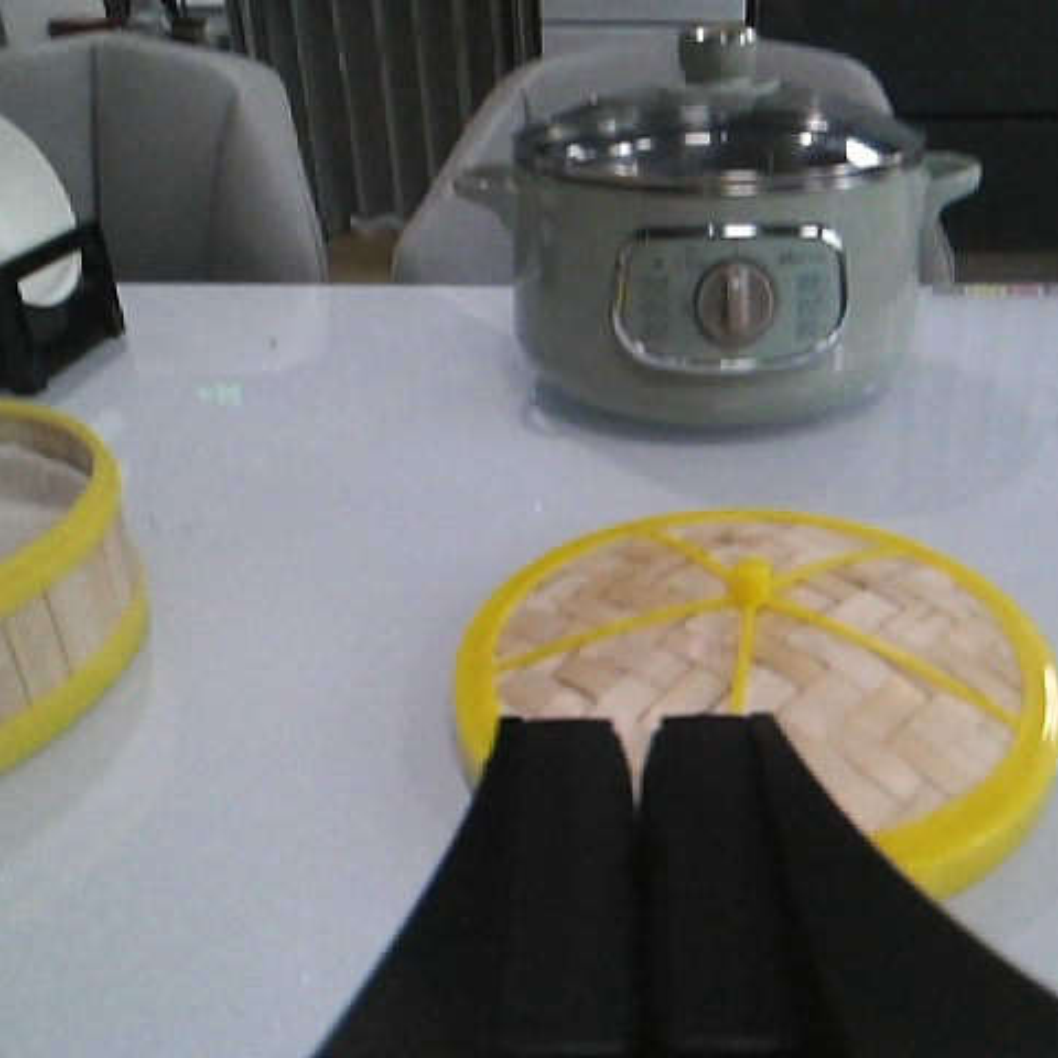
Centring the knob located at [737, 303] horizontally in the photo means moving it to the left.
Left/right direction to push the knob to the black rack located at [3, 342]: left.
